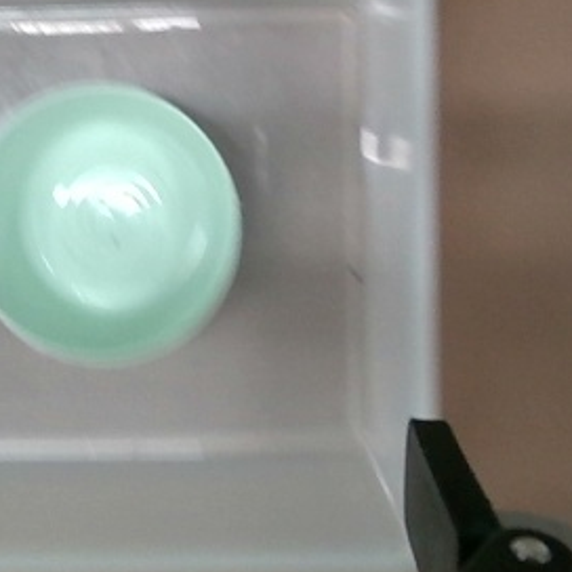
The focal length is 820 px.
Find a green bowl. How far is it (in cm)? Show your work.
Pixel: (101, 211)
Opposite edges: (33, 346), (176, 108)
Apparent span = √((176 − 33)² + (346 − 108)²) = 278 px
Physical span ≈ 12.6 cm
Depth = focal length × physical span / apparent span = 820 × 12.6 / 278 = 37.2 cm
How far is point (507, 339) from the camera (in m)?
0.394
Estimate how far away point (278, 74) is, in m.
0.394
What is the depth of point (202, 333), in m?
0.398
